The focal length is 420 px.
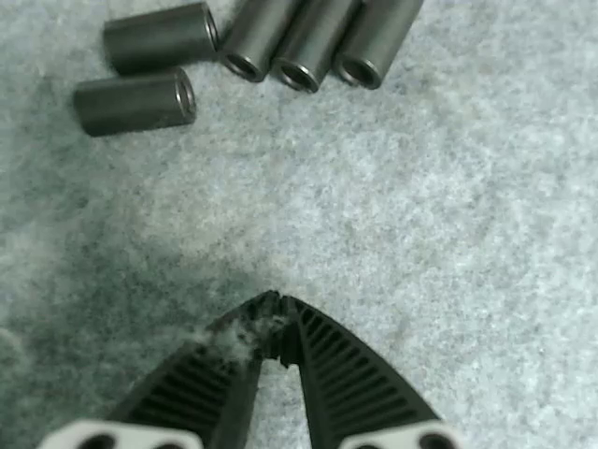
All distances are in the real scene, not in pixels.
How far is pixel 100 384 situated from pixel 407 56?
141 mm

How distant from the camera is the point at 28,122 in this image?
5.51 inches

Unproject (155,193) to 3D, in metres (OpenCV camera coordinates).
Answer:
(-0.049, -0.010, 0.135)

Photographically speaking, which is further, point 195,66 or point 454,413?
point 195,66

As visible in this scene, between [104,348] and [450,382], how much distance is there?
10.3 cm

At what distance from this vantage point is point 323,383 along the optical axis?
9.0 cm

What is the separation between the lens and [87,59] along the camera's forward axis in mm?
143

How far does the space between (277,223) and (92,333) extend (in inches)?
2.55

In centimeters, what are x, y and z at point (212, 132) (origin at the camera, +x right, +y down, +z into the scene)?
(-3.2, -3.0, 13.8)

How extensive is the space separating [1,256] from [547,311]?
16.8 centimetres

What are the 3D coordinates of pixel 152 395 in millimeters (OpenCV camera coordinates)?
(-31, 33, 83)

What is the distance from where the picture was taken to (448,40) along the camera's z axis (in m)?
0.141

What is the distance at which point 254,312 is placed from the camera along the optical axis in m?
0.108

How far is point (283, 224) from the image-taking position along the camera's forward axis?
0.132m

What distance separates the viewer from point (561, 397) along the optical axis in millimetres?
122

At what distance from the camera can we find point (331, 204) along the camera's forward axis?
0.132 metres

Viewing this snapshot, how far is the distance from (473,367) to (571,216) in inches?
2.17

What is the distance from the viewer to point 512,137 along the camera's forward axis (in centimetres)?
13.4

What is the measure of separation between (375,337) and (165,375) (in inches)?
2.46
